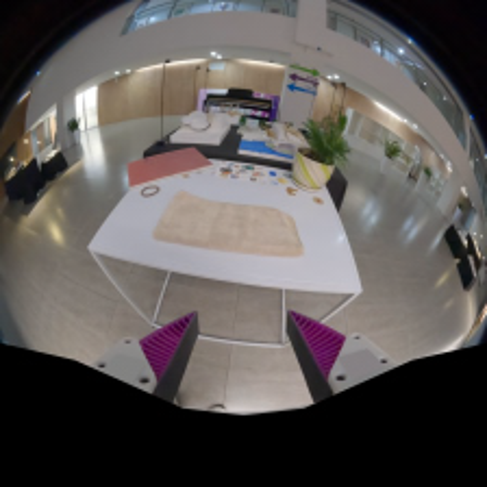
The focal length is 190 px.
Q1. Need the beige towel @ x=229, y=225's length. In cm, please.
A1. Roughly 39.1 cm at its longest.

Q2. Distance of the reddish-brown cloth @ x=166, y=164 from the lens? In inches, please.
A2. I'd estimate 30.1 in.

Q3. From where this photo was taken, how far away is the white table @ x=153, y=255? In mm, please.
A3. 447 mm.

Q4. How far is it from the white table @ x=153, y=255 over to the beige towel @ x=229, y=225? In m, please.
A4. Around 0.222 m.

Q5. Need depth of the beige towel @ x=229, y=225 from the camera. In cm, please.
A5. Around 52.5 cm.

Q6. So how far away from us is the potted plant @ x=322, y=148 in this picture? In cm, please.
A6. 60.2 cm, roughly.

